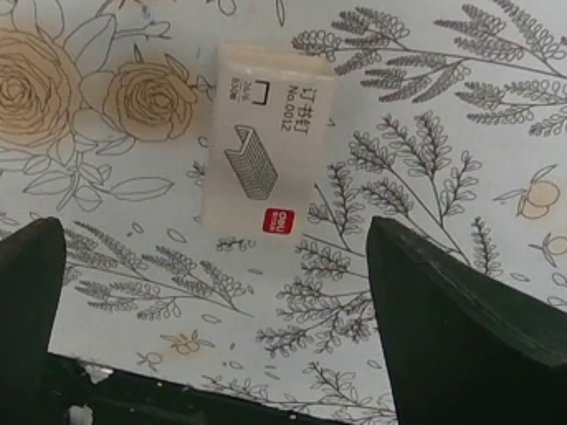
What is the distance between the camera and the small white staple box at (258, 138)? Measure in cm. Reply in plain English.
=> Looking through the camera, the small white staple box at (258, 138) is about 17.8 centimeters away.
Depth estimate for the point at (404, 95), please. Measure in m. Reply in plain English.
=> Relative to the camera, the point at (404, 95) sits at a depth of 0.186 meters.
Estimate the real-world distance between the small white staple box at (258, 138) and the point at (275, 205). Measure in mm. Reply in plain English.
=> From the small white staple box at (258, 138) to the point at (275, 205) it is 22 millimeters.
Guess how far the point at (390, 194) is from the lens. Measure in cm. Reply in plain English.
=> The camera is separated from the point at (390, 194) by 20.5 centimeters.
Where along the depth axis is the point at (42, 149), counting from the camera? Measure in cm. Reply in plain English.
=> Along the camera's viewing axis, the point at (42, 149) is 19.9 centimeters out.
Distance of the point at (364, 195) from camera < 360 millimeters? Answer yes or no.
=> Yes.
